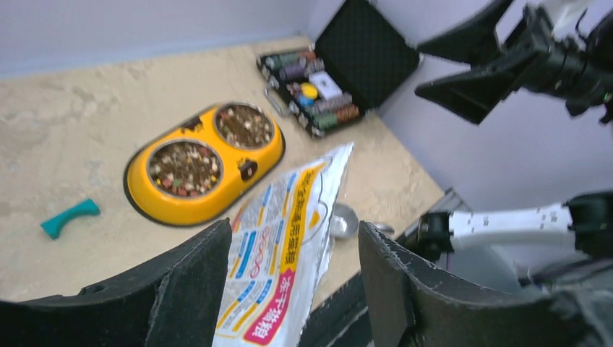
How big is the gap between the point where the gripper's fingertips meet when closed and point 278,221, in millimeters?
283

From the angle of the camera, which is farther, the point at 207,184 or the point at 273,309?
the point at 207,184

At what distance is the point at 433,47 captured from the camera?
0.405 m

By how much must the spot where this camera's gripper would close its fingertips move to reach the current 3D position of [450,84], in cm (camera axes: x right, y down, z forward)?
(16.0, -12.4, 18.8)

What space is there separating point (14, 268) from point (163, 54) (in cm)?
55.6

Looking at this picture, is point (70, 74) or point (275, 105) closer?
point (70, 74)

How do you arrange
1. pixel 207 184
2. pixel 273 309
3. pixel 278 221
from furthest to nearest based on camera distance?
1. pixel 207 184
2. pixel 278 221
3. pixel 273 309

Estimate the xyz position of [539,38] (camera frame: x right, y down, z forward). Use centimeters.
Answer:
(21.2, -12.7, 28.5)

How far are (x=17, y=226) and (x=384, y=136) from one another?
847 millimetres

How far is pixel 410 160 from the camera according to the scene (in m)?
0.931

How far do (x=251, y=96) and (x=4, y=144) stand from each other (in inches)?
19.50

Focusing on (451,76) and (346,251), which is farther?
(346,251)

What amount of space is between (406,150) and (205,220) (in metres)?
0.630

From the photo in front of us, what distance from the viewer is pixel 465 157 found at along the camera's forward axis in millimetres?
854

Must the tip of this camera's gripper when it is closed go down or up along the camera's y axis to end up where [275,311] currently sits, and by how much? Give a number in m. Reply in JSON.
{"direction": "down", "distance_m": 0.115}

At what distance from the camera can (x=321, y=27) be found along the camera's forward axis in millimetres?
1056

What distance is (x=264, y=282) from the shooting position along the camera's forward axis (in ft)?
1.234

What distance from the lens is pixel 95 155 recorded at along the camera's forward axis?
58.4 centimetres

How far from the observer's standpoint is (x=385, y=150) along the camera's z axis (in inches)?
36.01

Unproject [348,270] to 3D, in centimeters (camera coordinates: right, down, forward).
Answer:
(7.8, 20.1, 66.0)

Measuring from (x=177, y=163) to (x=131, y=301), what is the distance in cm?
58.1

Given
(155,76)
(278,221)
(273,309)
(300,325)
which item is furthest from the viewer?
(155,76)

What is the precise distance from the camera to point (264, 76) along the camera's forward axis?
0.871m

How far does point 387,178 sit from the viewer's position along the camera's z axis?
856mm

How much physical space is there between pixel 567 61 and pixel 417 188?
580 millimetres

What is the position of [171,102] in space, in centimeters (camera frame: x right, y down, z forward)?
(-32.3, -17.1, 71.5)

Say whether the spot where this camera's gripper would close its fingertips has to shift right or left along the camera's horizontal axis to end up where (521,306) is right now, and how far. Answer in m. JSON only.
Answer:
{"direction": "right", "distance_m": 0.036}
